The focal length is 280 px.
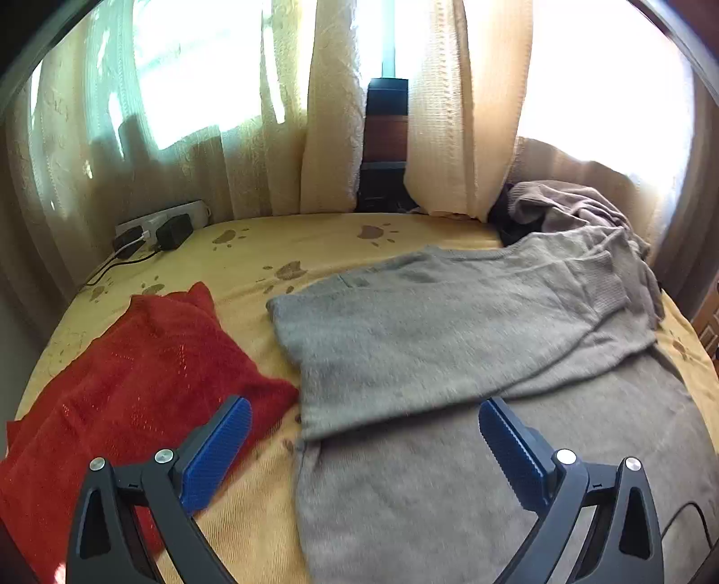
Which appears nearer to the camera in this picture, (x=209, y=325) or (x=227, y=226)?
(x=209, y=325)

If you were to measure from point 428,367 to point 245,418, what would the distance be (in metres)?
0.142

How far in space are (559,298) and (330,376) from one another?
249 mm

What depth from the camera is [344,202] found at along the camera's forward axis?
40.2 centimetres

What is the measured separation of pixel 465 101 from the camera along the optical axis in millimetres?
226

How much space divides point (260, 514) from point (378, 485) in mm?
78

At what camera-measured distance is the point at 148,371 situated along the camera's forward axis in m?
0.168

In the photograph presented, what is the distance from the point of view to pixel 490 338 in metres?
0.222

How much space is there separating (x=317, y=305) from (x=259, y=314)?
6.4 cm

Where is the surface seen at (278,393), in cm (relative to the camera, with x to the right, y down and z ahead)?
(-5.9, 5.4, 18.4)

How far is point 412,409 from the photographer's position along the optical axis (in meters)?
0.173

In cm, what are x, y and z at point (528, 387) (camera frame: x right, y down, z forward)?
(13.0, 5.6, 18.6)

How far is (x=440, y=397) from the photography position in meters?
0.180

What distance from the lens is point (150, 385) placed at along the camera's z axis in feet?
0.523

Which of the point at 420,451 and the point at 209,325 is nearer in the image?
the point at 420,451

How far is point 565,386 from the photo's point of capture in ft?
0.615

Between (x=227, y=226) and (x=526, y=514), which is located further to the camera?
(x=227, y=226)

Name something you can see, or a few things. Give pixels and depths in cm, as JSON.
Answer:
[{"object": "red knit garment", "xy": [135, 387], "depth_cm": 15.9}, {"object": "yellow bed sheet", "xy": [251, 485], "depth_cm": 14.6}, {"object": "curtains", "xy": [332, 112], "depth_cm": 27.2}, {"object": "grey knit sweater", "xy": [450, 359], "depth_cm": 20.7}]
